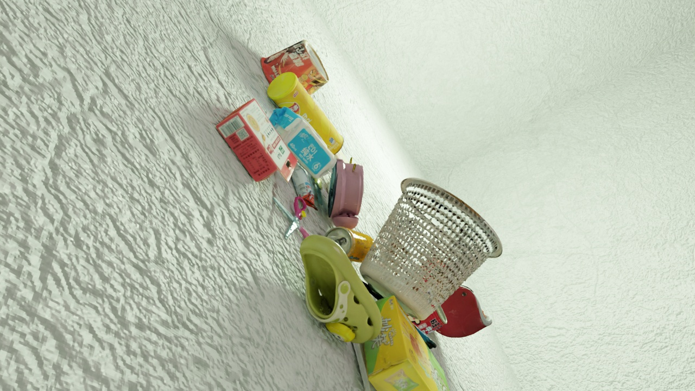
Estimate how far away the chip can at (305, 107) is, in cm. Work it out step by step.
Edge pixels: (275, 78), (341, 148)
Actual size parallel to the image plane ≈ 21.2 cm
Apparent size = √((341 - 275)² + (148 - 78)²) = 96 px
Focal length ≈ 500 px
Distance from the camera = focal length × actual size / apparent size = 500 × 21.2 / 96 = 110.4 cm
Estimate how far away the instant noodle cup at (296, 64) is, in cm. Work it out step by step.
Edge pixels: (267, 81), (319, 58)
Actual size parallel to the image plane ≈ 13.0 cm
Apparent size = √((319 - 267)² + (81 - 58)²) = 57 px
Distance from the camera = focal length × actual size / apparent size = 500 × 13.0 / 57 = 114.0 cm
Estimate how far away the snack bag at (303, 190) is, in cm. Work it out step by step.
Edge pixels: (297, 164), (312, 208)
Actual size parallel to the image plane ≈ 8.4 cm
Apparent size = √((312 - 297)² + (208 - 164)²) = 46 px
Distance from the camera = focal length × actual size / apparent size = 500 × 8.4 / 46 = 91.3 cm
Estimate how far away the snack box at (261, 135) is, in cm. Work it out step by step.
Edge pixels: (238, 107), (288, 180)
Actual size parallel to the image plane ≈ 13.8 cm
Apparent size = √((288 - 238)² + (180 - 107)²) = 88 px
Distance from the camera = focal length × actual size / apparent size = 500 × 13.8 / 88 = 78.4 cm
